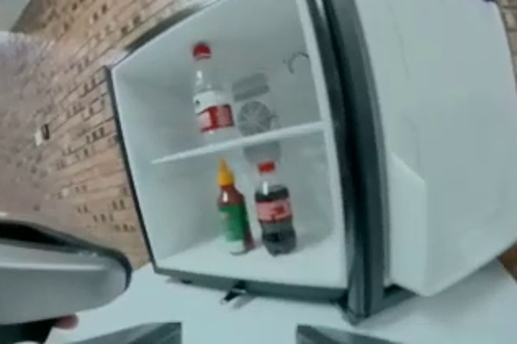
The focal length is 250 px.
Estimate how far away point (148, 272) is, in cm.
59.9
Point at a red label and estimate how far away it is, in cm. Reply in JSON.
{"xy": [215, 120], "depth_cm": 39.2}
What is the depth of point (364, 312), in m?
0.262
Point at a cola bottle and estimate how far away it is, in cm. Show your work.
Location: (274, 210)
Edge pixels: (265, 161), (281, 253)
Size in pixels = √((281 - 265)² + (253 - 161)²) = 93 px
Real size ≈ 15.7 cm
Depth = focal length × real size / size in pixels = 250 × 15.7 / 93 = 42.2 cm
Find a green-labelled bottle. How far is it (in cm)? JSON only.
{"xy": [234, 213], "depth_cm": 44.5}
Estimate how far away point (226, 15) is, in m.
0.315
